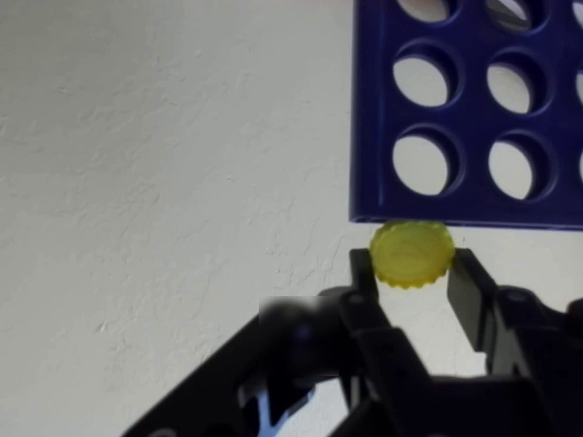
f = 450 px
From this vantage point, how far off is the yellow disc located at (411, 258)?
0.159 meters or so.
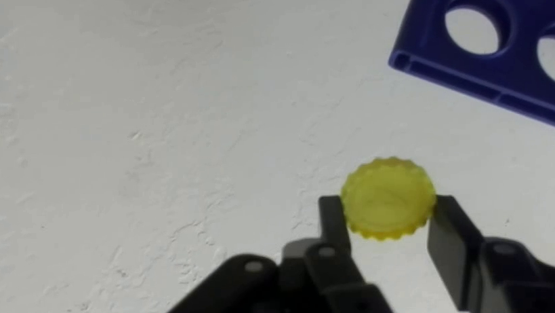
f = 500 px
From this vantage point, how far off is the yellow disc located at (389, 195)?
0.170 meters or so.
